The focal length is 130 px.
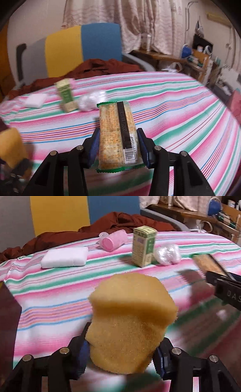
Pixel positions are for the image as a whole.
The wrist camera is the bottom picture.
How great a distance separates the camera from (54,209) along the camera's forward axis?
0.616m

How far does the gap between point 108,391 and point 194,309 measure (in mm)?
154

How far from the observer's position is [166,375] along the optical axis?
6.5 centimetres

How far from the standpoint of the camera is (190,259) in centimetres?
27.3

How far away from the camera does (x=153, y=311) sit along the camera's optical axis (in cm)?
8.0

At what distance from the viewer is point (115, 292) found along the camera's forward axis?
9.4 centimetres

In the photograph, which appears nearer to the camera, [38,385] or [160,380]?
[38,385]

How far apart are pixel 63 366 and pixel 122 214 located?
0.598m

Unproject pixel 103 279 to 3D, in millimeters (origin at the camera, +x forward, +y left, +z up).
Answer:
(215, 29, 24)

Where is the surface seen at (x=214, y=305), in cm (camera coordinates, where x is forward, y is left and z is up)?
(17.2, -15.4, -1.9)

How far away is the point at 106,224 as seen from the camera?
1.499ft

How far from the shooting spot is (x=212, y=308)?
6.62 inches

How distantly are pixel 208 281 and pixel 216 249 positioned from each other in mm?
288

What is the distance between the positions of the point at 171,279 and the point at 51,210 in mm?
820

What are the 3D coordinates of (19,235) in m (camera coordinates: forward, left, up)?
(0.610, 0.673, 0.385)

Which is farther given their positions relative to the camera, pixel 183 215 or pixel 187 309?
pixel 183 215

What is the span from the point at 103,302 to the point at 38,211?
2.890ft

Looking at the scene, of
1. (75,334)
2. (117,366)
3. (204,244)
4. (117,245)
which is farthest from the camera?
(204,244)

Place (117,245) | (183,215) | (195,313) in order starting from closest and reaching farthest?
(195,313), (117,245), (183,215)

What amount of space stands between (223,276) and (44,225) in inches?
35.73

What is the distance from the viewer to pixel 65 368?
2.51 inches

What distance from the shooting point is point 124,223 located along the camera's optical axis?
0.517 metres

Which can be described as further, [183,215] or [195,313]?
[183,215]
